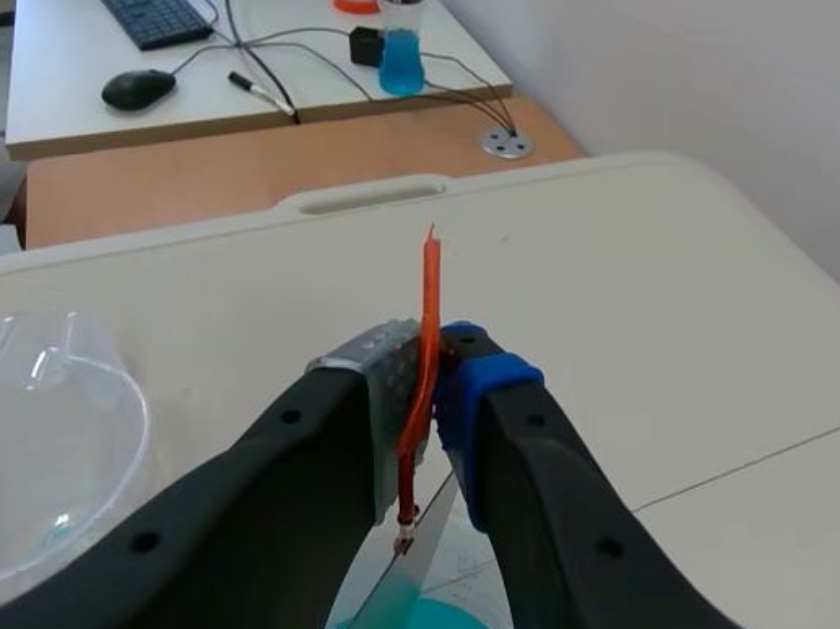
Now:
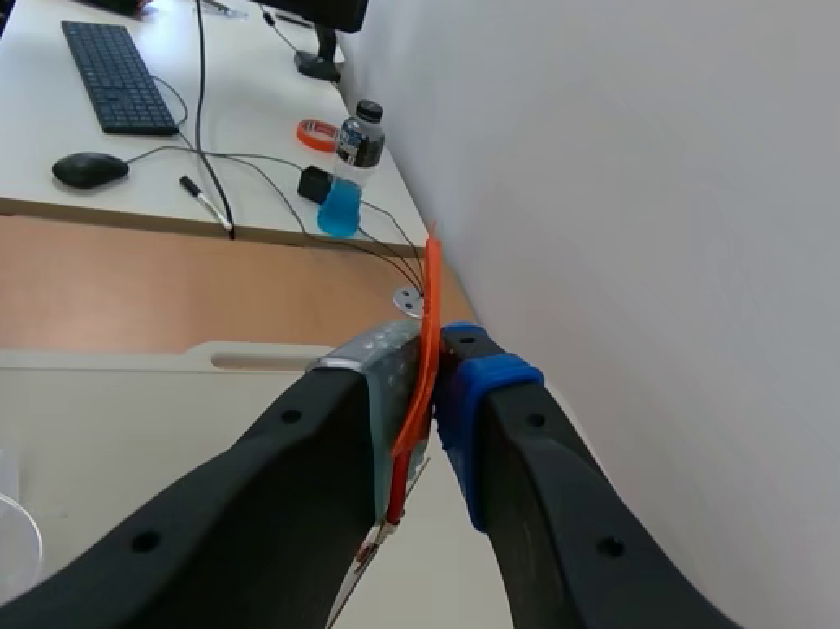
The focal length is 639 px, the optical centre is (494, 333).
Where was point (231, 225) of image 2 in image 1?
[293, 109]
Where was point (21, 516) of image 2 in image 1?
[115, 378]
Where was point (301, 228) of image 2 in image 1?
[365, 96]
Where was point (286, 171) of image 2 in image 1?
[334, 40]
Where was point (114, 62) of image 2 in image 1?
out of view
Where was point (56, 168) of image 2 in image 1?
[105, 95]
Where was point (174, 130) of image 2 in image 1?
[209, 30]
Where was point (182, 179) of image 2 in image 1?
[231, 76]
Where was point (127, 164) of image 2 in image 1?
[173, 75]
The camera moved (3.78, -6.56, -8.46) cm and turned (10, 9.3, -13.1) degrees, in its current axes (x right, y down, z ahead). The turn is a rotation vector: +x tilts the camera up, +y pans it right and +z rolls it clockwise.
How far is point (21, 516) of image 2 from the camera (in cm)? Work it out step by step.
Same point in image 1: (115, 378)
Lens distortion: too large to triangulate
Estimated depth ≈ 28.7 cm
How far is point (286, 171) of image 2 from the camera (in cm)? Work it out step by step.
Same point in image 1: (334, 40)
Lens distortion: small
Corrected for the turn = (334, 40) rotated by (-10, -9.3, 13.1) degrees = (292, 117)
Disparity in y = 117 - 171 = -54 px
Pixels from centre = 117 - 333 = -216 px
Depth = (focal length × move down - pixels from centre × move ahead) / disparity = (639 × (-6.56) - (-216) × (-8.46)) / (-54) = (-4191.84 - 1827.36) / (-54) = -6019.2 / (-54) = 111.5 cm
